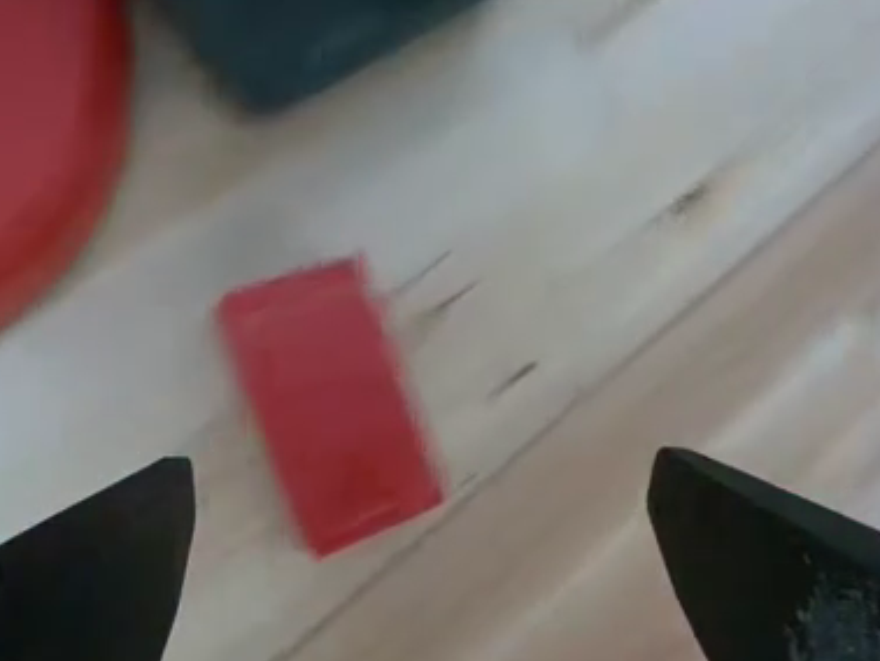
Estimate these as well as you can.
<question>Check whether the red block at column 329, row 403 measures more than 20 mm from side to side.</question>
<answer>Yes</answer>
